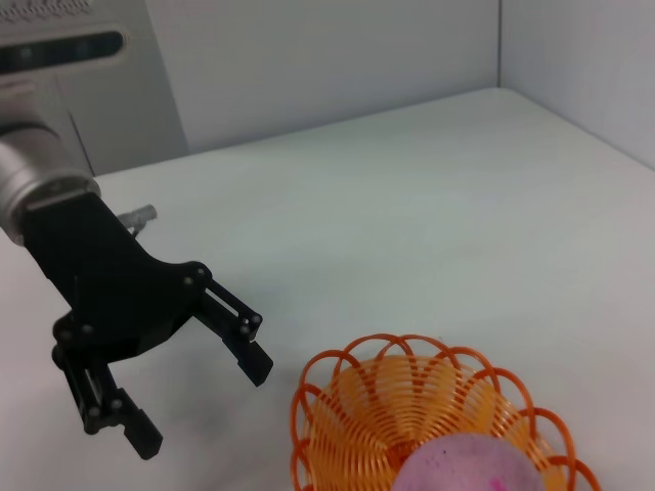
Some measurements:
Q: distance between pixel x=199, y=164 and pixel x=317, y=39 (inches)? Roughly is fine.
around 8 inches

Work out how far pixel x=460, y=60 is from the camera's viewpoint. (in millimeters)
around 769 millimeters

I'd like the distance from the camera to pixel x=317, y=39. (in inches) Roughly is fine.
around 28 inches

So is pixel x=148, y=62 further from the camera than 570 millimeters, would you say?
yes

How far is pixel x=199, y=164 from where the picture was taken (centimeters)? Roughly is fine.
around 71 centimeters

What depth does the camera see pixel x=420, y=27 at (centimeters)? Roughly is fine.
around 74 centimeters

